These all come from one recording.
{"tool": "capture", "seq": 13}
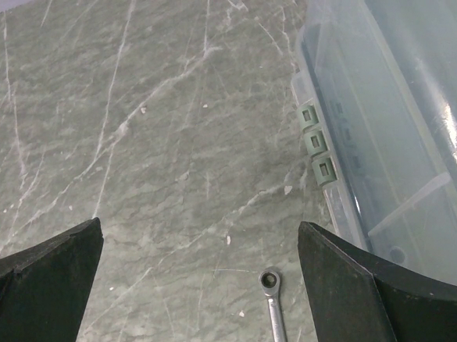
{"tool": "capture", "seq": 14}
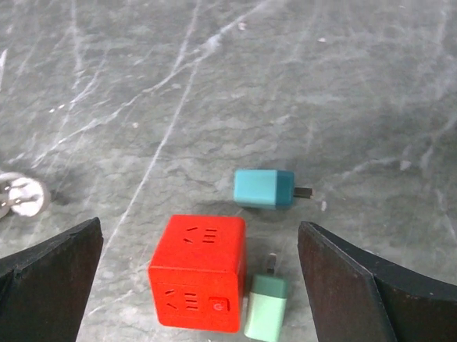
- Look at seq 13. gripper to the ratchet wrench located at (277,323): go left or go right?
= right
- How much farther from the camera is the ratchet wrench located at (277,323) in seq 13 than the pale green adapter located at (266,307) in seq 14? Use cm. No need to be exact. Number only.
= 5
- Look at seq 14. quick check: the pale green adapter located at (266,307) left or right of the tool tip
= right
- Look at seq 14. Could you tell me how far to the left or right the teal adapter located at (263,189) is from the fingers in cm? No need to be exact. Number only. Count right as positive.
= 4
